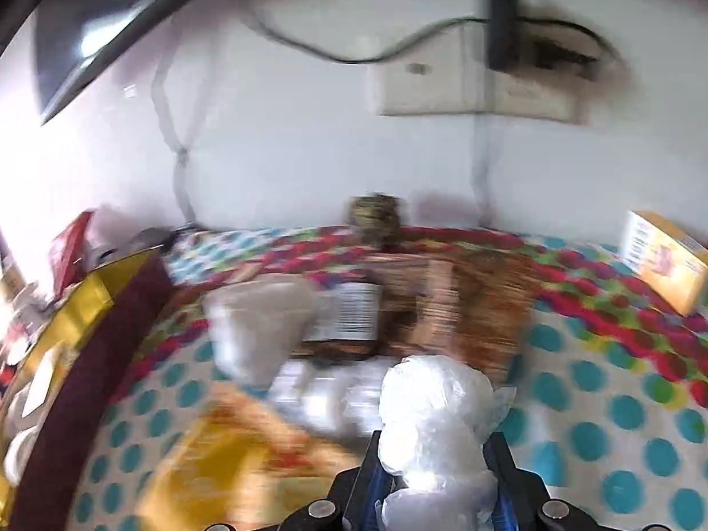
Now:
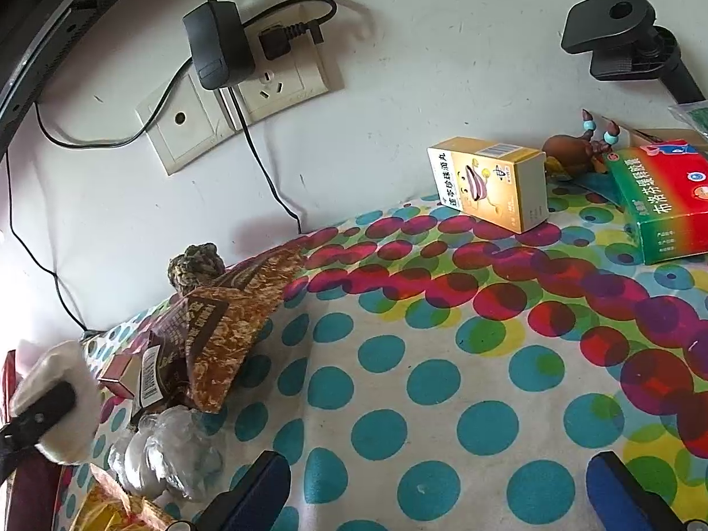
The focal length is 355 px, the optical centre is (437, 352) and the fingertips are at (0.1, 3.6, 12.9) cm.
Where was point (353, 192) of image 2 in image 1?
[547, 212]
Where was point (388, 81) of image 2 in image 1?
[619, 137]
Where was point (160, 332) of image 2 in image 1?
[379, 274]
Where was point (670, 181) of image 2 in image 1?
out of view
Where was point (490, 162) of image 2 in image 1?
[686, 254]
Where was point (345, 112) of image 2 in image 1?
[574, 144]
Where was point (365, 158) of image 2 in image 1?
[571, 190]
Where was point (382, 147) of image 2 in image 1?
[589, 188]
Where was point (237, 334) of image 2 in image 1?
[488, 320]
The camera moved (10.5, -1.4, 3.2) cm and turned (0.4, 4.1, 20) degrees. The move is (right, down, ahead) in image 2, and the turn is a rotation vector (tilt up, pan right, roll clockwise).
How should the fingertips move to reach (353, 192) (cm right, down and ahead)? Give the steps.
Same point in image 1: (547, 212)
Lens distortion: too large to triangulate
Estimated depth ≈ 28.1 cm
Right of the camera ≈ -7.3 cm
Down from the camera ≈ -14.1 cm
From the fingertips = (right, down, depth) - fingertips = (-7.3, -14.1, 28.1) - (0.1, 3.6, 12.9) = (-7.4, -17.7, 15.2) cm
Would the fingertips close on that exact spot? no
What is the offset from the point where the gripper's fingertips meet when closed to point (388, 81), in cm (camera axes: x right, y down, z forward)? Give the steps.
Same point in image 1: (619, 137)
Lens distortion: too large to triangulate
Estimated depth ≈ 21.2 cm
Right of the camera ≈ -3.8 cm
Down from the camera ≈ -20.9 cm
From the fingertips = (right, down, depth) - fingertips = (-3.8, -20.9, 21.2) - (0.1, 3.6, 12.9) = (-3.9, -24.5, 8.3) cm
Would the fingertips close on that exact spot? no
